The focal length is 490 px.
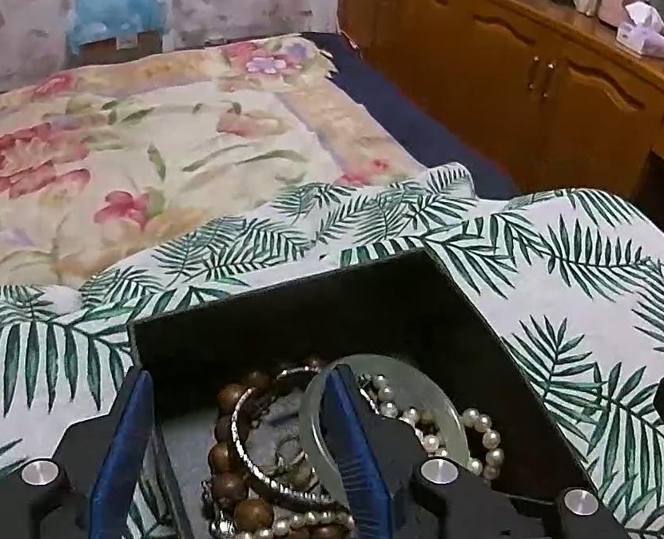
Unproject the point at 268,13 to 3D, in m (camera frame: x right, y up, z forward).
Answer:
(-0.226, 1.062, 1.833)

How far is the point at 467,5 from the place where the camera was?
54.64 inches

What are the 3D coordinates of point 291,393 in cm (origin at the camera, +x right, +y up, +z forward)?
(-1.7, -5.5, 21.5)

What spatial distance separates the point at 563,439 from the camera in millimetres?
152

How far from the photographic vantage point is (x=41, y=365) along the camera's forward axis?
0.204 m

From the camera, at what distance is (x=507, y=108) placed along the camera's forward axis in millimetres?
1399

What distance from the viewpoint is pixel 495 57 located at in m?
1.371

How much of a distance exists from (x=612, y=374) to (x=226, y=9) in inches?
76.74

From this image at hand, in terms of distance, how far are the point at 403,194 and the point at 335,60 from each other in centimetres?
78.7

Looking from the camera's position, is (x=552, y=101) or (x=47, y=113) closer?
(x=47, y=113)

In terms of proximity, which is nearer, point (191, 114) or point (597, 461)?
point (597, 461)

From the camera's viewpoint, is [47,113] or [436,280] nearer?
[436,280]

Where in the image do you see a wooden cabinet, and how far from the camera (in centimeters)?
(522, 89), 132.3 centimeters

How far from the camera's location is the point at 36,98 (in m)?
0.982

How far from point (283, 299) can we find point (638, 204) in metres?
1.306

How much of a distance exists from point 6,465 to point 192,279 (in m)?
0.441

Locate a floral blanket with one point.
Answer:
[82, 160]

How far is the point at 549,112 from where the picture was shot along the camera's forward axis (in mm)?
1266

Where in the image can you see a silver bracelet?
(266, 480)

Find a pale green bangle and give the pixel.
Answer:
[434, 400]

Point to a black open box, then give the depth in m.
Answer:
(410, 288), 0.213 m

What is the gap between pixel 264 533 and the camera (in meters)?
0.146
